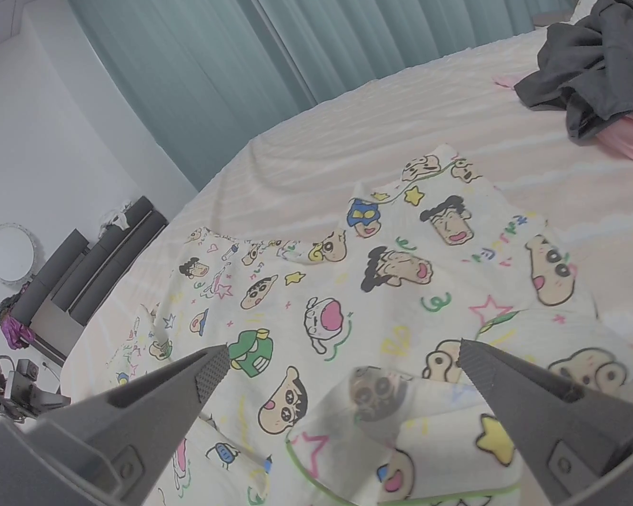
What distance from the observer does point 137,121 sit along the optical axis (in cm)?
181.1

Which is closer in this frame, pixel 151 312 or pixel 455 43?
pixel 151 312

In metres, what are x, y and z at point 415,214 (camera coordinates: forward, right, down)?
(0.225, 0.096, -0.036)

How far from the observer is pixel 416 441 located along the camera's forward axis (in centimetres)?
11.1

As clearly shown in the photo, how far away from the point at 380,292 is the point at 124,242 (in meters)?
2.352

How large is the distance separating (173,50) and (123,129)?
2.989ft

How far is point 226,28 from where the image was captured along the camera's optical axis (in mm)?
1118

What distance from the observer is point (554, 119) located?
201mm

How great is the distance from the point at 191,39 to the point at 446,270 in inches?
78.48

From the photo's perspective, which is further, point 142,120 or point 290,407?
point 142,120

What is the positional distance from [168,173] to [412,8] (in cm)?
235.0

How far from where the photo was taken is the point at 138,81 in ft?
5.000

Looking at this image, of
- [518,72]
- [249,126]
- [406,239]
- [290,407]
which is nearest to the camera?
[290,407]

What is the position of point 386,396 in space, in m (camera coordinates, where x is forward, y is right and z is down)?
(0.134, 0.040, 0.086)

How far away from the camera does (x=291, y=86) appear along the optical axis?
4.452 feet

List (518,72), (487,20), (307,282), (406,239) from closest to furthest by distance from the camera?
(406,239) < (307,282) < (518,72) < (487,20)

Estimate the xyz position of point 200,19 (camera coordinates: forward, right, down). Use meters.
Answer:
(1.084, -0.788, -1.450)

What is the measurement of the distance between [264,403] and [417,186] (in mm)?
252

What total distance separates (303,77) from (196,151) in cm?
120.7

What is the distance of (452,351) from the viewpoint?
5.30 inches

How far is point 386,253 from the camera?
20.4cm

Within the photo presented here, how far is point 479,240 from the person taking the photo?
16.8cm
